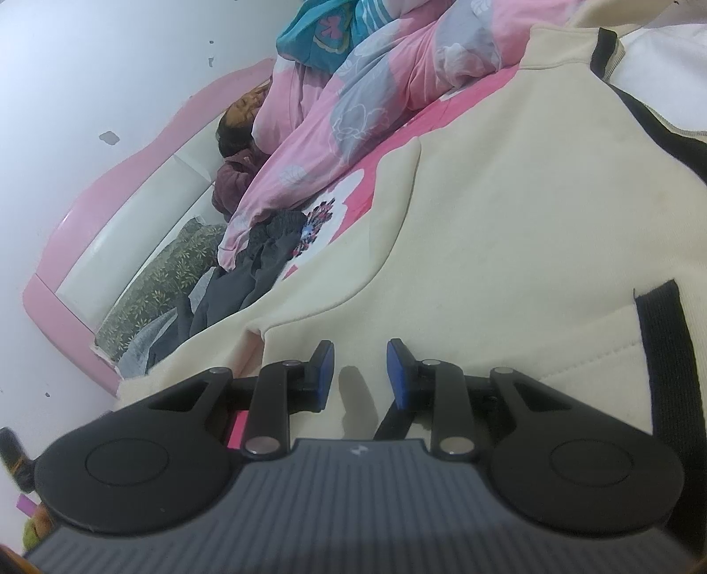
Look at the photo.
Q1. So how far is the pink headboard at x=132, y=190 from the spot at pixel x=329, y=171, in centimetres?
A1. Approx. 83.0 cm.

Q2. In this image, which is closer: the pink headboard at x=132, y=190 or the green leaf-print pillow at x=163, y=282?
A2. The green leaf-print pillow.

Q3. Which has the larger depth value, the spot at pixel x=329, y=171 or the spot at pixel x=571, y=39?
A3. The spot at pixel x=329, y=171.

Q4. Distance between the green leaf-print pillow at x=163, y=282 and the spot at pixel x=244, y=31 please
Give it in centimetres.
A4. Approx. 152.6 cm.

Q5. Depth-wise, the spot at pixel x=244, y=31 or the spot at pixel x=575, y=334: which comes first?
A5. The spot at pixel x=575, y=334.

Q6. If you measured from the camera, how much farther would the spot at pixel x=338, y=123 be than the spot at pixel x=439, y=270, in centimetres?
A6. Approx. 35.8 cm.

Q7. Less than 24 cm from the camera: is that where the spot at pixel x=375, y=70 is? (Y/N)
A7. N.

